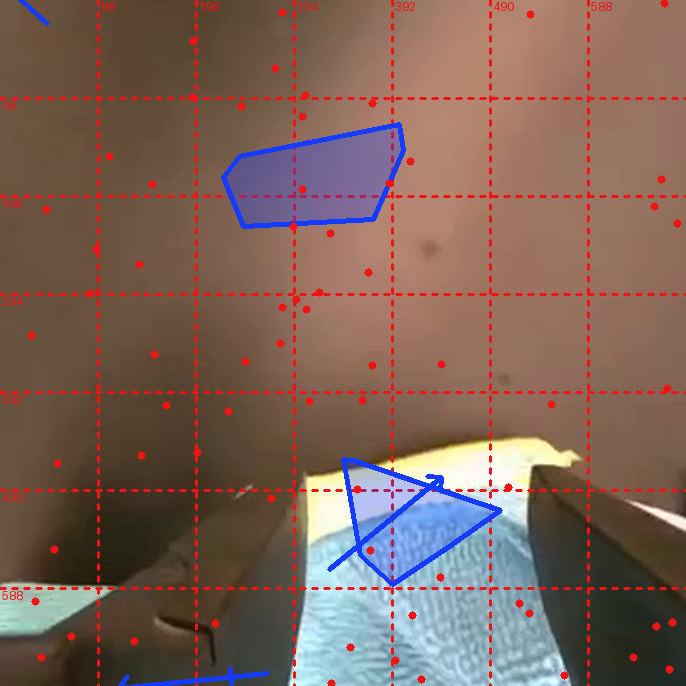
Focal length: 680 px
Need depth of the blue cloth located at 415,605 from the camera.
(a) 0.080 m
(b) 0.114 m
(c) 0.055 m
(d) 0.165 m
(d)
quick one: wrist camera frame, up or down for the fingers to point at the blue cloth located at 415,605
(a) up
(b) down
(b)
